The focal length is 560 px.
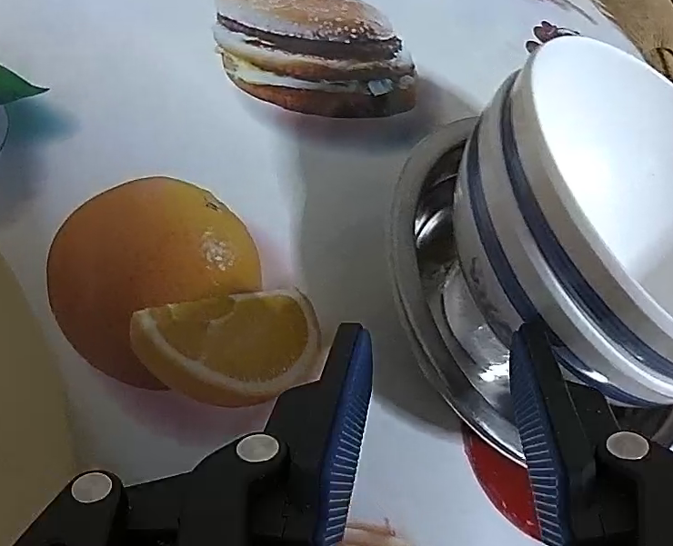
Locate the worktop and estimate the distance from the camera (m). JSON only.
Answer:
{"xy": [92, 27], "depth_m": 0.182}

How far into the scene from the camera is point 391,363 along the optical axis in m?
0.176

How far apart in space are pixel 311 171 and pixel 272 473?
13.4 cm

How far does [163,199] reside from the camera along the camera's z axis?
0.168 meters

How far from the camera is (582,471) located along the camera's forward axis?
0.242 ft

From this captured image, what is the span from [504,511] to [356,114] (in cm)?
15.8

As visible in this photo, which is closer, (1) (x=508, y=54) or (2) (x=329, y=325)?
(2) (x=329, y=325)

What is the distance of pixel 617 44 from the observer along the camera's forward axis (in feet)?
1.203

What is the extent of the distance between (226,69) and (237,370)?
113 millimetres

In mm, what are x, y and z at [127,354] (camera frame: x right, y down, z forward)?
(-57, 23, 144)

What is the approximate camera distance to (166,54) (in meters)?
0.192

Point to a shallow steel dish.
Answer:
[434, 317]

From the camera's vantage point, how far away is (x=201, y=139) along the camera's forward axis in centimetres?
18.3

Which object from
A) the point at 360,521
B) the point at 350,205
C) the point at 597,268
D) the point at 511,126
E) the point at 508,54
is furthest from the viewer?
the point at 508,54

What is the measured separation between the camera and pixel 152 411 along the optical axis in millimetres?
140

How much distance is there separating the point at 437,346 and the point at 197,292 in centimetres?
7.0

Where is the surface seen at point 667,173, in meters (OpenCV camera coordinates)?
(0.106, -0.030, 0.155)

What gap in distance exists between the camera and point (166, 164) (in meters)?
0.173

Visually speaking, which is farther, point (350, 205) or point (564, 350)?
point (350, 205)
